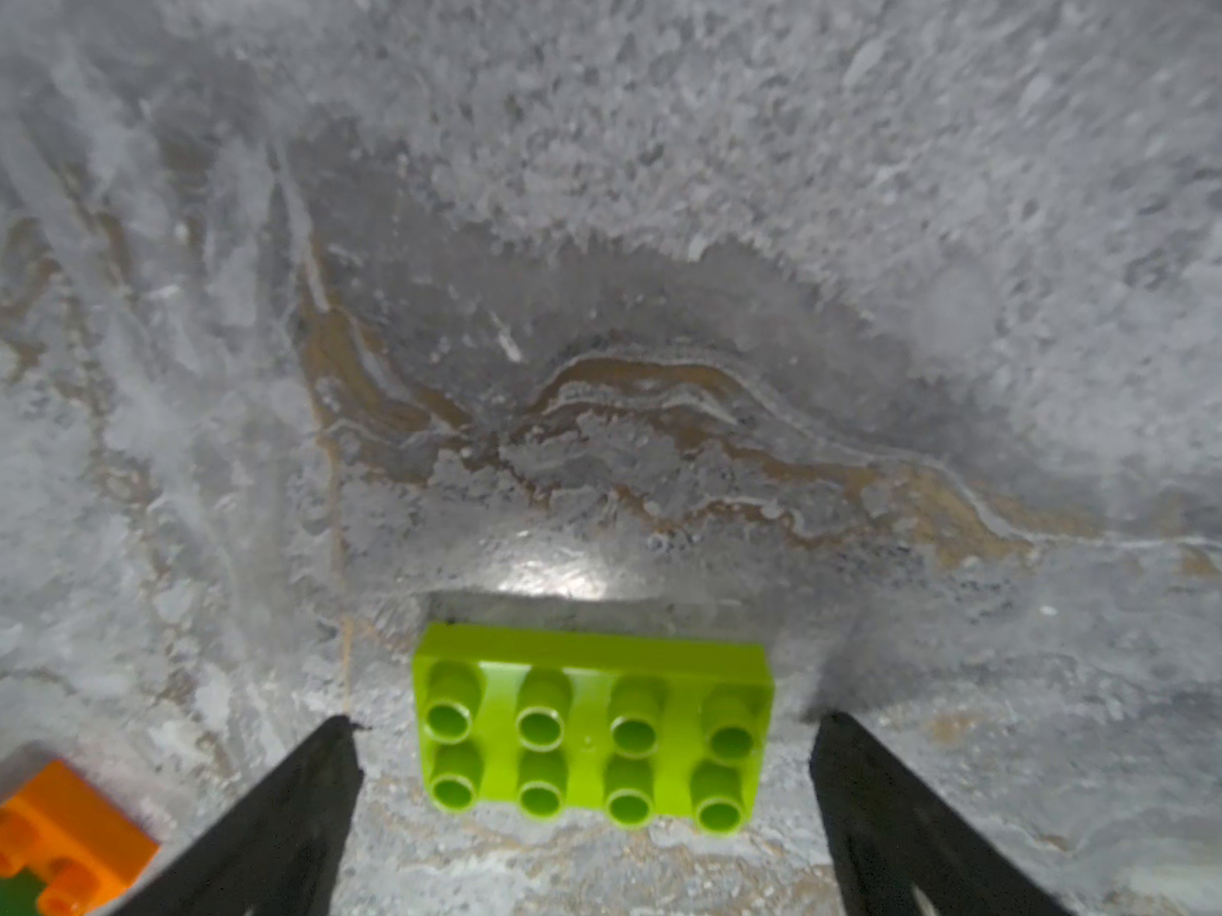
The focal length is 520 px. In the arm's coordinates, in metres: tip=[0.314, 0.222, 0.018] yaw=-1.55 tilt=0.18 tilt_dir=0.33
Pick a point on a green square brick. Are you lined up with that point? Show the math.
Green square brick: at (623, 726)
Going straight down, the gripper lands at: (595, 747)
Offset right in the image ≈ 0.005 m
Offset up in the image ≈ 0.007 m
Image right, in the arm's axes = (cos(yaw), sin(yaw)) = (cos(-1.55), sin(-1.55)) = (0.021, -1.000)
Image up, in the arm's axes = (-sin(yaw), cos(yaw)) = (1.000, 0.021)
Move = offset right × image right + offset up × image up = 0.005 × (0.021, -1.000) + 0.007 × (1.000, 0.021) = (0.007, -0.005) m
New position = tip + move = (0.314, 0.222) + (0.007, -0.005) = (0.321, 0.217) m
Distance to move = √(0.007² + (-0.005)²) = 0.009 m
Lined up (within 0.02 m)? 0.009 < 0.02, so yes
